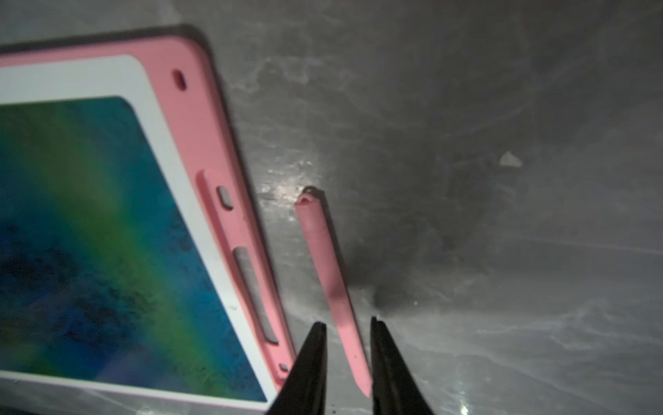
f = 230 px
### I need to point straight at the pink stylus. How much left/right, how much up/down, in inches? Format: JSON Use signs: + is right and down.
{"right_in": -0.4, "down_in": -2.1}

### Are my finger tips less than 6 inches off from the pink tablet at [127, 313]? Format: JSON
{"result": true}

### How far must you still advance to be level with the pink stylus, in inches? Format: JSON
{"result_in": 0.3}

